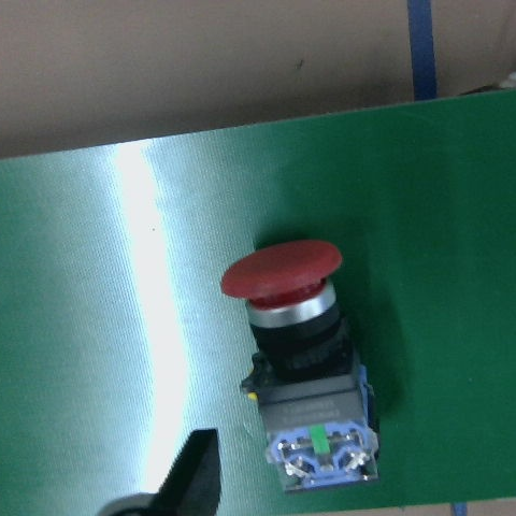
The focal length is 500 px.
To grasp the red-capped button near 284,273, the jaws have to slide left.
